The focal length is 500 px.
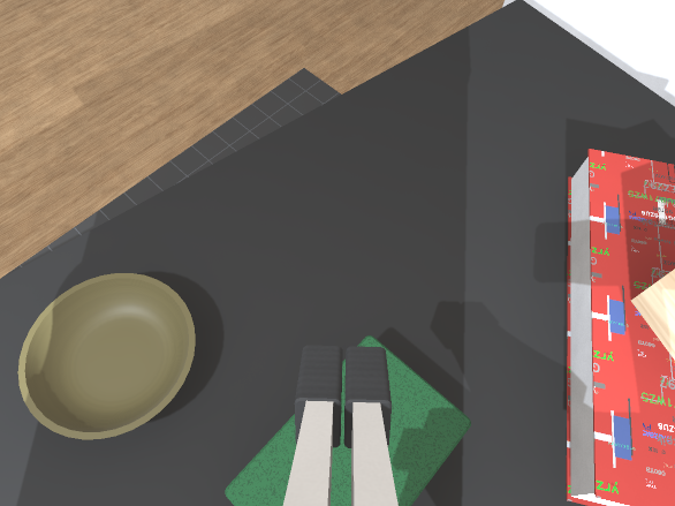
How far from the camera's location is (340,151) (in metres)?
0.32

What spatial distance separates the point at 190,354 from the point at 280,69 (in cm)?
134.9

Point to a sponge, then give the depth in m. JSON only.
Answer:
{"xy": [410, 451], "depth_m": 0.211}

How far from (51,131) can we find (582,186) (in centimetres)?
138.2

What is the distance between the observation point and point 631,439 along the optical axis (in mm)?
215

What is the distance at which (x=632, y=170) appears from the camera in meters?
0.29

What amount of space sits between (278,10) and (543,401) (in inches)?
62.64

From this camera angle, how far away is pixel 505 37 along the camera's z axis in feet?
1.25

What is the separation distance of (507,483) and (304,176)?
0.653 feet

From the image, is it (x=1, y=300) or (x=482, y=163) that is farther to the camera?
(x=482, y=163)

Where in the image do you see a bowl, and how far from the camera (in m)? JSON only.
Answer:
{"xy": [106, 356], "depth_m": 0.248}

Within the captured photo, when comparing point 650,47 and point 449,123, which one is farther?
point 650,47

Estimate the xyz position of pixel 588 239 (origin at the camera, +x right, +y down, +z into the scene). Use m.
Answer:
(0.134, -0.007, 0.270)

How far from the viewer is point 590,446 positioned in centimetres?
22.0

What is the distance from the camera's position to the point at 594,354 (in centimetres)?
23.3

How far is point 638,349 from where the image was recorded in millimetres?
235

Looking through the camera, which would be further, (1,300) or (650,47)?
(650,47)

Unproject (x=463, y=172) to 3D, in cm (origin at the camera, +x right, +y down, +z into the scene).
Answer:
(7.9, -5.1, 31.7)

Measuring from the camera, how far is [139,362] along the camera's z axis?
0.811ft
